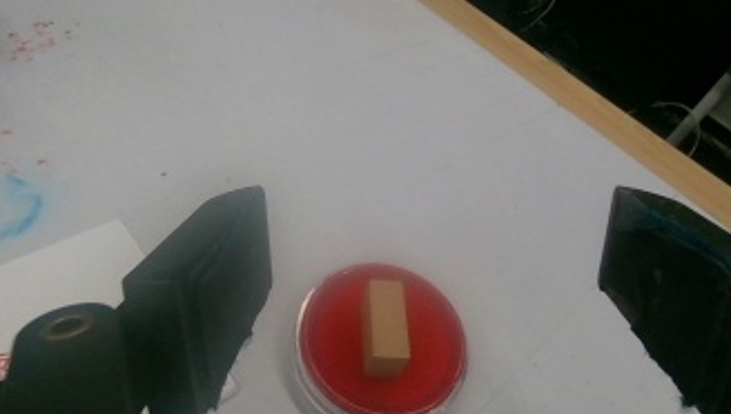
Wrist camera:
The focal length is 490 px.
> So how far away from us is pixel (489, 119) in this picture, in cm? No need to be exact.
That's 37 cm.
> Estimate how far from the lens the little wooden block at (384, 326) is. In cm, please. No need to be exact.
About 19 cm.
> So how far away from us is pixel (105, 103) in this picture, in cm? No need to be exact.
The depth is 30 cm.
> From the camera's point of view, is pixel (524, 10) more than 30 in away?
yes
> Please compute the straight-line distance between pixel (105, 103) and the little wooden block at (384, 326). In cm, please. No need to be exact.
Around 22 cm.
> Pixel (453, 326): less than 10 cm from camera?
no
